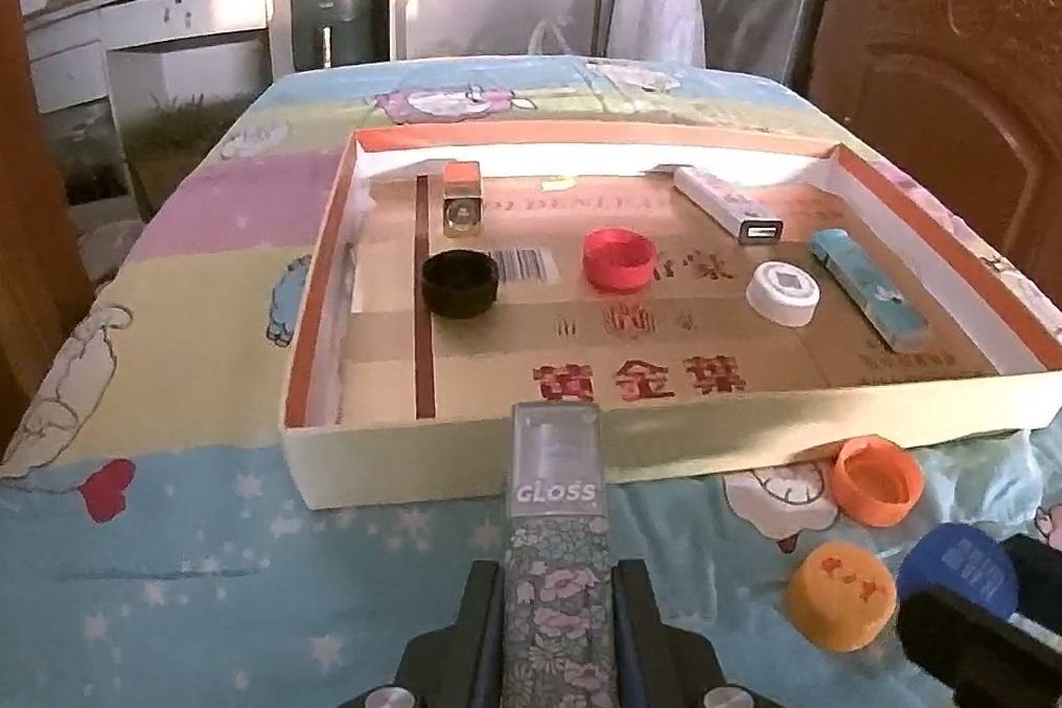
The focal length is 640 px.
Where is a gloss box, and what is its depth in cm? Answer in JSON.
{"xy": [556, 584], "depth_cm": 11.2}
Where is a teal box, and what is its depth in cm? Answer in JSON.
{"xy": [870, 291], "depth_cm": 26.2}
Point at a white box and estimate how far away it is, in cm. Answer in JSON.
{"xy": [729, 202], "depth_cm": 30.5}
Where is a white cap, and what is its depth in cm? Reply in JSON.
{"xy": [784, 291], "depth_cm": 24.8}
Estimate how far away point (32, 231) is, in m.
0.197
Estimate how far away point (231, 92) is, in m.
1.548
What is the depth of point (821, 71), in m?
1.015
